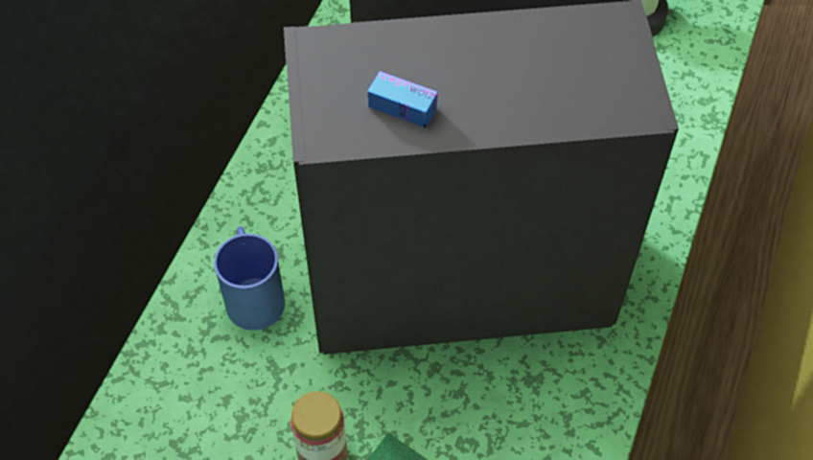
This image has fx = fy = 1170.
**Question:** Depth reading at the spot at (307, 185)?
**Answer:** 3.9 feet

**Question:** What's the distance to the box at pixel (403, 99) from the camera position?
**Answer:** 3.9 feet

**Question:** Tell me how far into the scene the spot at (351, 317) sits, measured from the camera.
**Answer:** 4.8 feet

